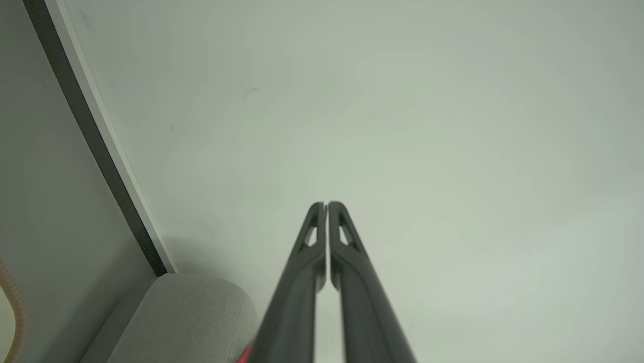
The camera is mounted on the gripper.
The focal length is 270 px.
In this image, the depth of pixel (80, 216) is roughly 22.1 in.
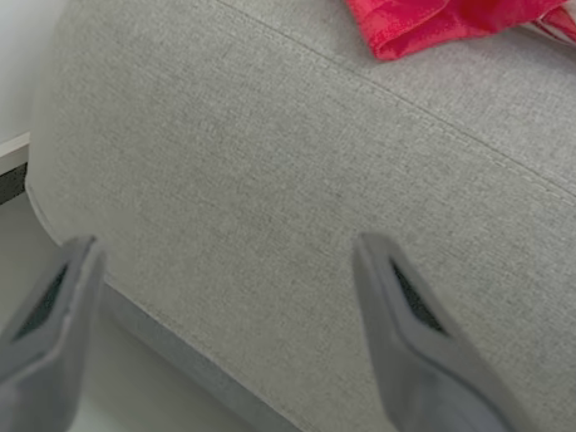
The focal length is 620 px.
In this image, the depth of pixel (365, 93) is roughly 12.8 in.
